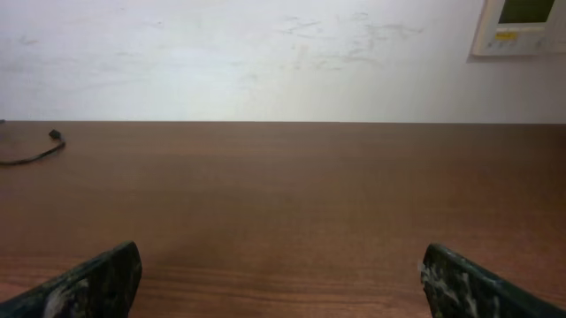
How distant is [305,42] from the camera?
555 millimetres

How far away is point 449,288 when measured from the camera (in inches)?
3.19

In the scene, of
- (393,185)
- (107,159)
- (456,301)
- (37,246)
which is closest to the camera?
(456,301)

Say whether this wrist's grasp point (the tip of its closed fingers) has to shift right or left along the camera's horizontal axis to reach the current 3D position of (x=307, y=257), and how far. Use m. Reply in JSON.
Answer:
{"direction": "right", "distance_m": 0.029}

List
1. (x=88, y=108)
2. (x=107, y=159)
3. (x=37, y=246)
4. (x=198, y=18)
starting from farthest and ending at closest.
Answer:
(x=88, y=108) → (x=198, y=18) → (x=107, y=159) → (x=37, y=246)

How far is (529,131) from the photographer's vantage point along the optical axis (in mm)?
578

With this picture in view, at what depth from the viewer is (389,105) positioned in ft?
1.995

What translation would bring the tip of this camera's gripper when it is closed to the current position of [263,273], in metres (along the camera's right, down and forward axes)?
(-0.018, 0.084, 0.198)

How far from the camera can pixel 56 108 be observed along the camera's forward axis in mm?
646

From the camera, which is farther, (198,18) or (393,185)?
(198,18)

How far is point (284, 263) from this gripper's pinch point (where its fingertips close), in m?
0.222

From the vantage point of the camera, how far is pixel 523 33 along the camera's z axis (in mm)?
520

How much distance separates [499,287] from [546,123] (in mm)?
763

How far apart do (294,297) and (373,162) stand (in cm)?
28.4

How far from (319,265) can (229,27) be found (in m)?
0.461

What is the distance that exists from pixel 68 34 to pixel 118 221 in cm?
44.0

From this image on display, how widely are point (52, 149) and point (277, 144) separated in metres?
0.426

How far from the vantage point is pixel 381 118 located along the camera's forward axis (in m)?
0.623

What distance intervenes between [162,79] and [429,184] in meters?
0.543

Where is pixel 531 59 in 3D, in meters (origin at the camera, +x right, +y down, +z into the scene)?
(0.485, -0.191, 0.550)

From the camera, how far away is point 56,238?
34.1cm

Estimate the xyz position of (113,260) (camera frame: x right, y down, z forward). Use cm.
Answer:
(-4.7, 2.9, 8.0)

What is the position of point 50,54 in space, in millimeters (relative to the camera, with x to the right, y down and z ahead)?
(-474, -214, 586)

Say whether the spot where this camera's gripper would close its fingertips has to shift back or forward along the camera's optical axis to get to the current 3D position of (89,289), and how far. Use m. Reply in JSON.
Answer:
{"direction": "back", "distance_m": 0.025}

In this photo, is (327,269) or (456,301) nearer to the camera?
(456,301)

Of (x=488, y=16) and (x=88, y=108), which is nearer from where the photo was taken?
(x=488, y=16)

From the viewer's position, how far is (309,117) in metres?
0.631
